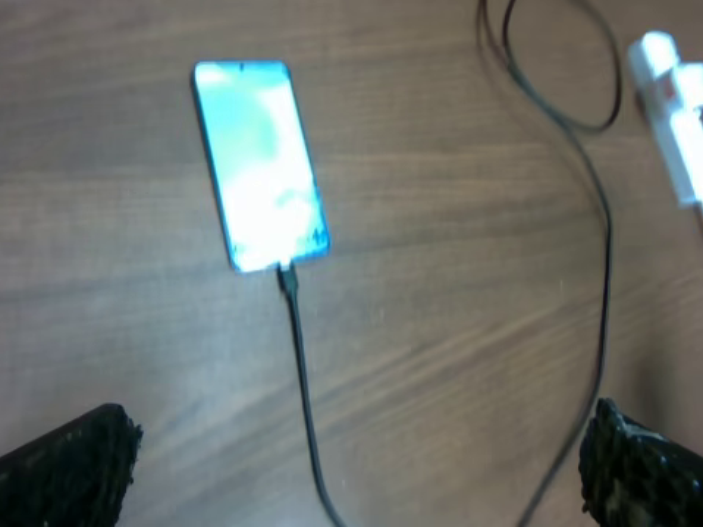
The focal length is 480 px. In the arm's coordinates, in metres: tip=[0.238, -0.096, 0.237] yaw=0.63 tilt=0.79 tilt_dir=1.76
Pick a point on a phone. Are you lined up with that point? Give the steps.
Phone: at (251, 124)
Going straight down, the gripper lands at: (212, 393)
Gap right in the image ≈ 0.011 m
Gap up in the image ≈ 0.200 m
Image right, in the arm's axes = (cos(yaw), sin(yaw)) = (cos(0.63), sin(0.63)) = (0.808, 0.589)
Image up, in the arm's axes = (-sin(yaw), cos(yaw)) = (-0.589, 0.808)
Move = gap right * image right + gap up * image up = 0.011 * (0.808, 0.589) + 0.200 * (-0.589, 0.808) = (-0.109, 0.168) m
Goal = tip + move = (0.238, -0.096) + (-0.109, 0.168) = (0.129, 0.072) m
Length of the move = sqrt((-0.109)^2 + 0.168^2) = 0.200 m
Lined up (within 0.02 m)? 0.200 >= 0.02, so no
